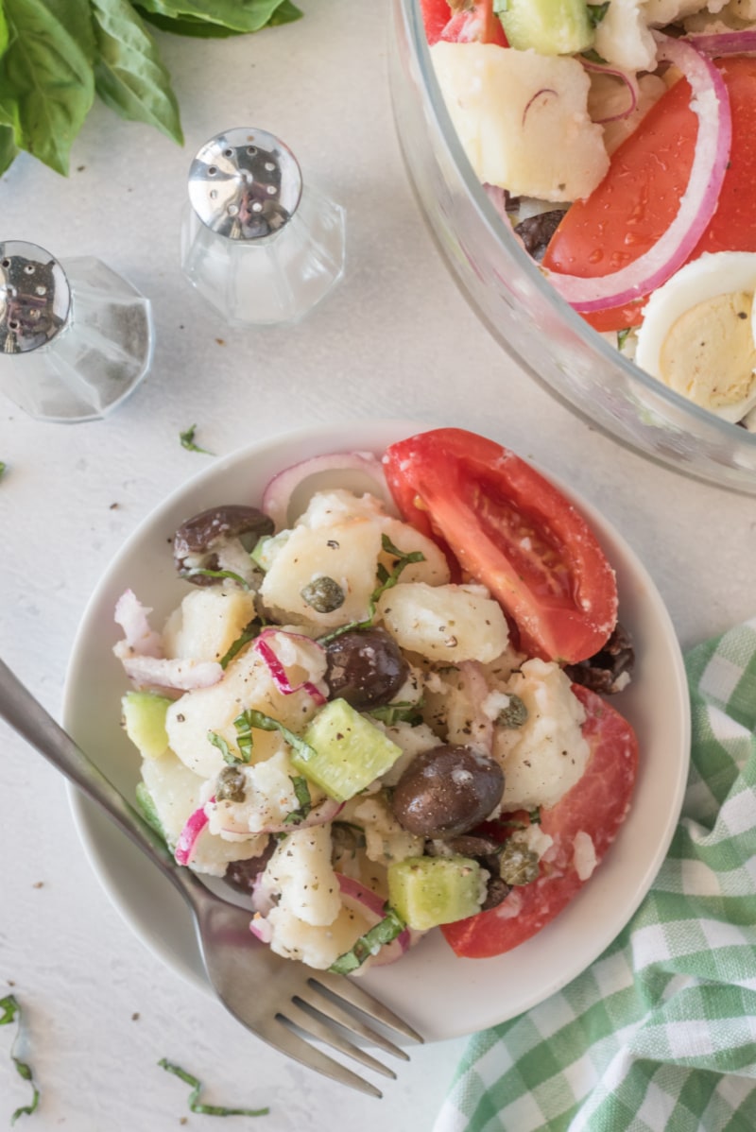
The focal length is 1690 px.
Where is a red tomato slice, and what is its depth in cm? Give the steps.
Pixel: (561, 825)
Endpoints: (489, 956), (629, 726)
Apparent size = sqrt((629 - 489)^2 + (956 - 726)^2) = 269 px
Real size ≈ 7.4 cm
Distance from the camera = focal length * real size / apparent size = 1690 * 7.4 / 269 = 46.5 cm
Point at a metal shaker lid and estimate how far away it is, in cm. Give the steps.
Pixel: (245, 183)
Endpoints: (189, 182), (301, 184)
Apparent size = sqrt((301 - 189)^2 + (184 - 182)^2) = 112 px
Real size ≈ 3.0 cm
Distance from the camera = focal length * real size / apparent size = 1690 * 3.0 / 112 = 45.3 cm
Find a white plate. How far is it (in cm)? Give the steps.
Pixel: (425, 965)
Endpoints: (81, 625), (647, 883)
Apparent size = sqrt((647 - 81)^2 + (883 - 625)^2) = 622 px
Real size ≈ 17.3 cm
Distance from the camera = focal length * real size / apparent size = 1690 * 17.3 / 622 = 47.0 cm
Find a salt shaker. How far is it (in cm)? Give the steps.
Pixel: (258, 231)
Endpoints: (227, 131), (290, 321)
Apparent size = sqrt((290 - 227)^2 + (321 - 131)^2) = 200 px
Real size ≈ 5.7 cm
Distance from the camera = focal length * real size / apparent size = 1690 * 5.7 / 200 = 48.2 cm
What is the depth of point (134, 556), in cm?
47.2
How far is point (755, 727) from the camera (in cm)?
48.8
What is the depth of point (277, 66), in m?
0.499
